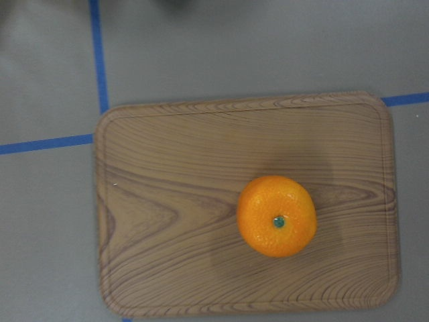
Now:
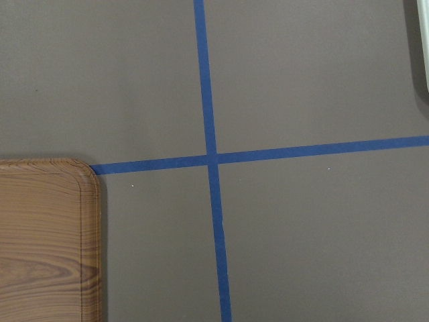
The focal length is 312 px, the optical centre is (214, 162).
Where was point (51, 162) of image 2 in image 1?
[350, 94]
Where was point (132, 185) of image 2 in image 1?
[419, 114]
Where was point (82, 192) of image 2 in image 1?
[382, 121]
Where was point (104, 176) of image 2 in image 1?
[390, 108]
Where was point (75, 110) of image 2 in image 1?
[362, 47]
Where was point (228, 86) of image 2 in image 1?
out of view
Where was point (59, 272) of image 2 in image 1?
[365, 194]
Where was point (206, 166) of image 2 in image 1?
out of view
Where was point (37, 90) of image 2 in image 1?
[325, 30]
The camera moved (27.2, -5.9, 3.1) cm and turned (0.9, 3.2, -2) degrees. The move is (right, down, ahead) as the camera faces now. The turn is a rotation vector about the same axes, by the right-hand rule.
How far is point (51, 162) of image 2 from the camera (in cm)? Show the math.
Match in image 1: (350, 94)
Lens distortion: small
Corrected for the turn = (350, 94) rotated by (-0.9, -3.2, 2) degrees = (331, 105)
Parallax in x = 331 - 51 = 280 px
Pixels from centre = 331 - 214 = 117 px
Depth = (focal length * move right - pixels from centre * move ahead) / parallax = (312 * 27.2 - 117 * 3.1) / 280 = (8486.4 - 362.7) / 280 = 8123.7 / 280 = 29.0 cm
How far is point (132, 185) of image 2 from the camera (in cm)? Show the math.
Match in image 1: (419, 114)
Lens distortion: small
Corrected for the turn = (419, 114) rotated by (-0.9, -3.2, 2) degrees = (396, 127)
Parallax in x = 396 - 132 = 264 px
Pixels from centre = 396 - 214 = 182 px
Depth = (focal length * move right - pixels from centre * move ahead) / parallax = (312 * 27.2 - 182 * 3.1) / 264 = (8486.4 - 564.2) / 264 = 7922.2 / 264 = 30.0 cm
